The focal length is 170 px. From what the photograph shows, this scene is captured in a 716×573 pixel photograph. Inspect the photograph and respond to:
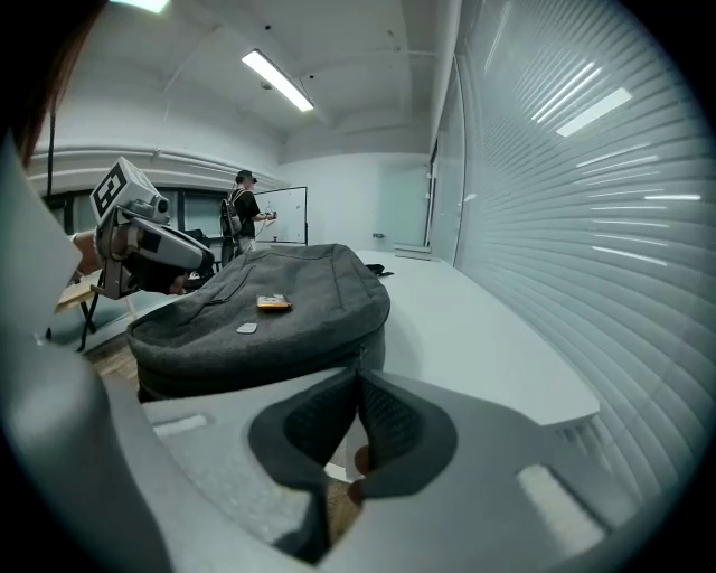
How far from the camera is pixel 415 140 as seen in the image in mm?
2350

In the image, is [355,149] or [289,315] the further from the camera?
[355,149]

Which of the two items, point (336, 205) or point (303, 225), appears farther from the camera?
point (336, 205)

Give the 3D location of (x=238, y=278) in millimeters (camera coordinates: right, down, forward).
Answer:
(-245, -15, 303)

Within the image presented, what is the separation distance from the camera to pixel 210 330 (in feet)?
0.497

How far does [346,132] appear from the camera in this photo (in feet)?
8.631

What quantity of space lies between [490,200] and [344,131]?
139.27 inches

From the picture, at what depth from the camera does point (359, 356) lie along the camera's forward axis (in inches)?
5.17

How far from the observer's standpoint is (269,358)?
89mm

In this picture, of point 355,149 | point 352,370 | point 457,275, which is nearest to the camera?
point 352,370

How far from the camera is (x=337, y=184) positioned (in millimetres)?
2955

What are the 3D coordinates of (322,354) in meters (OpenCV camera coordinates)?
(-0.023, 0.044, 0.103)

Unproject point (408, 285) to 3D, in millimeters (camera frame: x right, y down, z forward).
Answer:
(138, 2, 455)

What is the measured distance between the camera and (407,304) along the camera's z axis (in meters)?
0.331

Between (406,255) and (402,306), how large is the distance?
0.801 m

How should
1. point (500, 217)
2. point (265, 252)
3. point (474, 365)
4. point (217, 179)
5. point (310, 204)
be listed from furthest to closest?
point (310, 204)
point (217, 179)
point (500, 217)
point (265, 252)
point (474, 365)

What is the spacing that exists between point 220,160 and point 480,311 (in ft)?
11.262

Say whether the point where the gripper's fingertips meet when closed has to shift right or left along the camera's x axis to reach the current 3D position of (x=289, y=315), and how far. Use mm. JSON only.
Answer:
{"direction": "left", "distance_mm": 78}

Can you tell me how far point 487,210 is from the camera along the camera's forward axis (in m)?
0.527

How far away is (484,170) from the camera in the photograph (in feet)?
1.700

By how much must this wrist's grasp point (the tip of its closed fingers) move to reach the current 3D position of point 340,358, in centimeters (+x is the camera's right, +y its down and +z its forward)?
(-0.6, -0.2, 0.4)

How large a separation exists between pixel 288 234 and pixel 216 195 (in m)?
1.680

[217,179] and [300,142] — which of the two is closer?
[217,179]

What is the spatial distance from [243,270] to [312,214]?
331.7 centimetres

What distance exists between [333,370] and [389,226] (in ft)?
10.024

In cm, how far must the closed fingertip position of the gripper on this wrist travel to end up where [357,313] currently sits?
3.7

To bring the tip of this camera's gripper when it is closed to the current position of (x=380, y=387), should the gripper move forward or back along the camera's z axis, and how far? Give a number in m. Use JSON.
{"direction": "back", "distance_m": 0.025}
